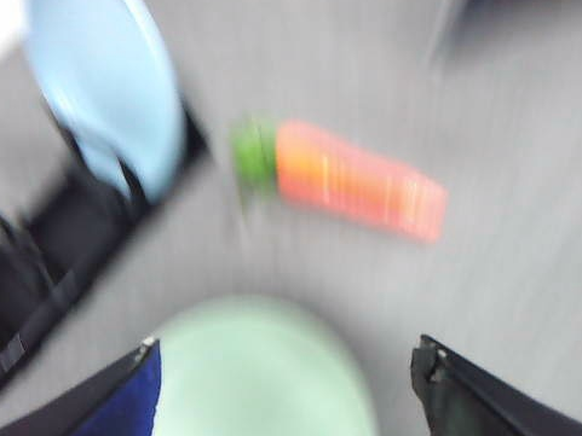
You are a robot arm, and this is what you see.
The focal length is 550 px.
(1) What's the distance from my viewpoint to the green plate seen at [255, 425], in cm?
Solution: I'd estimate 37.1 cm.
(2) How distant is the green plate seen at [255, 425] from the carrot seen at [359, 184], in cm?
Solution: Straight line: 20.3 cm.
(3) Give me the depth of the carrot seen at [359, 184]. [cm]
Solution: Estimated at 44.7 cm.
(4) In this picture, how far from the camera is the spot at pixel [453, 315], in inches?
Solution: Roughly 14.7 in from the viewpoint.
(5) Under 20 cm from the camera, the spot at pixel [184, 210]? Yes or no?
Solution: No
